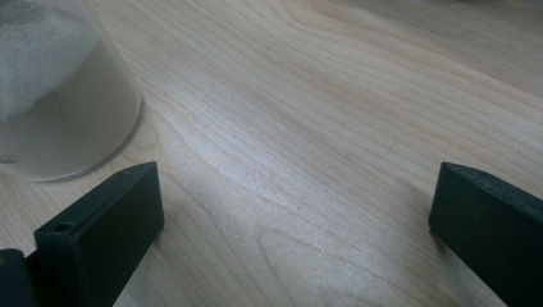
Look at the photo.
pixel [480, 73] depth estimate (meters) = 0.120
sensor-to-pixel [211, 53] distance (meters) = 0.127
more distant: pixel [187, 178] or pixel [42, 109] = pixel [187, 178]
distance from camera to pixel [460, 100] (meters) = 0.113
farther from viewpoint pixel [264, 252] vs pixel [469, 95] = pixel [469, 95]
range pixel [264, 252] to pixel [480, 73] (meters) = 0.119
